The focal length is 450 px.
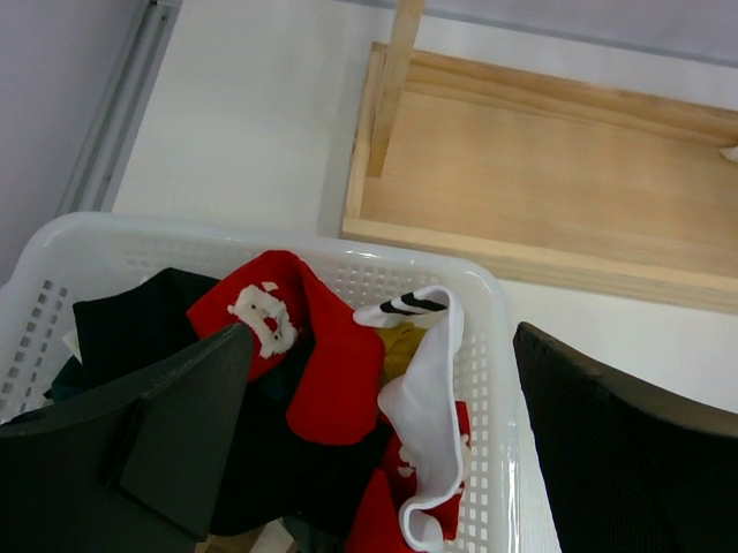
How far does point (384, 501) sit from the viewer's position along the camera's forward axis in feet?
0.976

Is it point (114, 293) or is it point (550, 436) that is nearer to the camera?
point (550, 436)

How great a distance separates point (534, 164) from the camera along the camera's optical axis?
51.5cm

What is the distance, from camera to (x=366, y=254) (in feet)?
1.110

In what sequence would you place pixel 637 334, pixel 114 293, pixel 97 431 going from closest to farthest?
pixel 97 431, pixel 114 293, pixel 637 334

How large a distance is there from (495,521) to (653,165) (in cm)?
46.3

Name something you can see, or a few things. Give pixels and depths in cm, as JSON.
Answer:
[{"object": "red sock", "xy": [334, 369], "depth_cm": 31.1}, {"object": "black sock", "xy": [138, 328], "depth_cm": 32.4}, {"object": "white sock", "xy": [432, 392], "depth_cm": 29.7}, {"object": "white basket", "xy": [494, 346], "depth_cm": 32.5}]

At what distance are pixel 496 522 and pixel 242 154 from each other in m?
0.407

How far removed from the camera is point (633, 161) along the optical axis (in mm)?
534

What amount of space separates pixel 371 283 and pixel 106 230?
20.0 centimetres

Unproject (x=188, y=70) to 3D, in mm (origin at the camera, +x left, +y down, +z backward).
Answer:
(213, -235, -509)

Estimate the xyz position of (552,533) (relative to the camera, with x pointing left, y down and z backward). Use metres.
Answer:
(-0.151, 0.218, -0.378)

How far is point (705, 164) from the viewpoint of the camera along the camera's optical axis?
21.46 inches

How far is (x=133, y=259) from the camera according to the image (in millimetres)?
346

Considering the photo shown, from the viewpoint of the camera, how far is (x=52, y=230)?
31.3 cm

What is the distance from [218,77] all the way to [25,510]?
535 millimetres

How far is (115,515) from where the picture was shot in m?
0.077

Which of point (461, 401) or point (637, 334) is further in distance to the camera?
point (637, 334)
